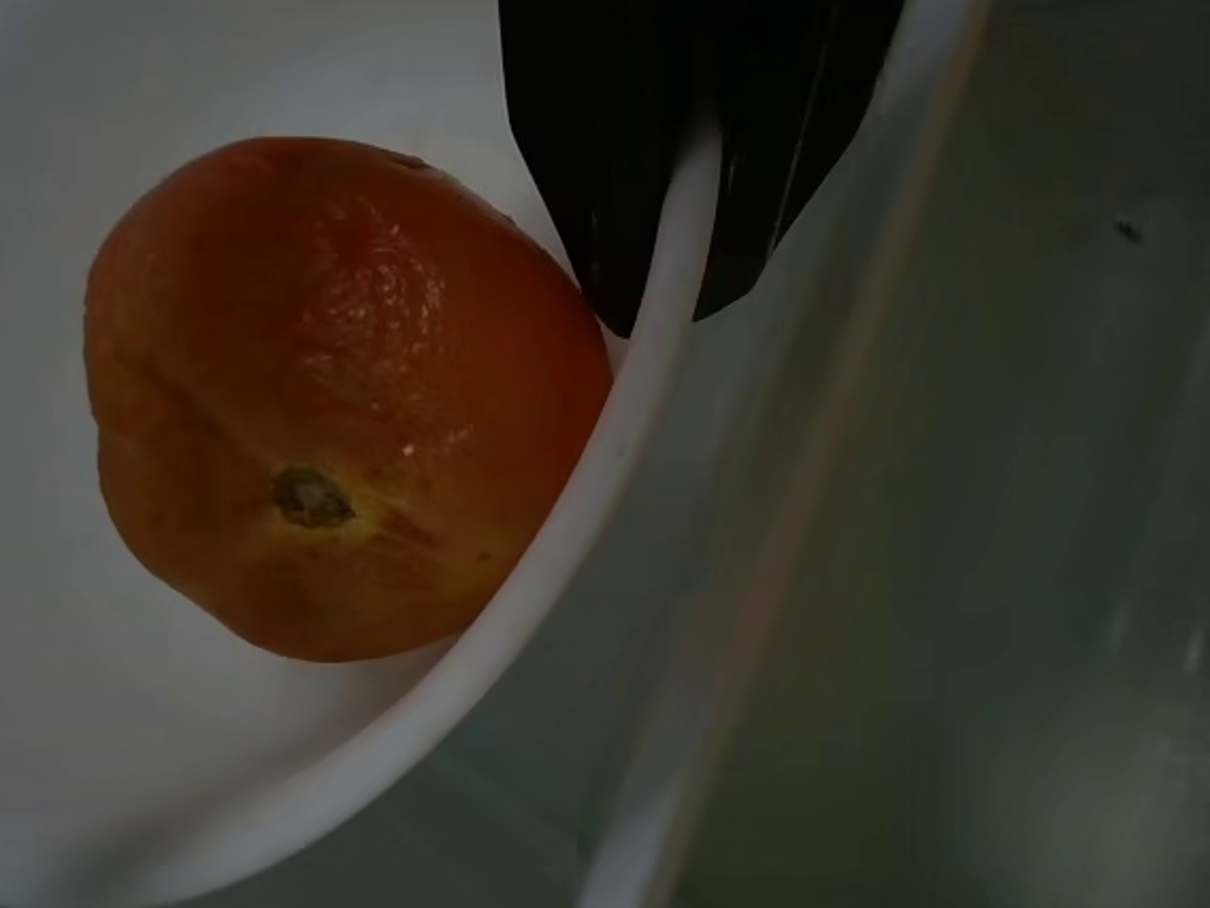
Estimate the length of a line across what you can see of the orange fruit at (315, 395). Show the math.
Actual span ≈ 5.8 cm
Endpoints: (175, 589), (464, 190)
Apparent span = √((464 − 175)² + (589 − 190)²) = 493 px
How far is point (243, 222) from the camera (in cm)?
9.2
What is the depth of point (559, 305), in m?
0.096
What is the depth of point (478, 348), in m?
0.090
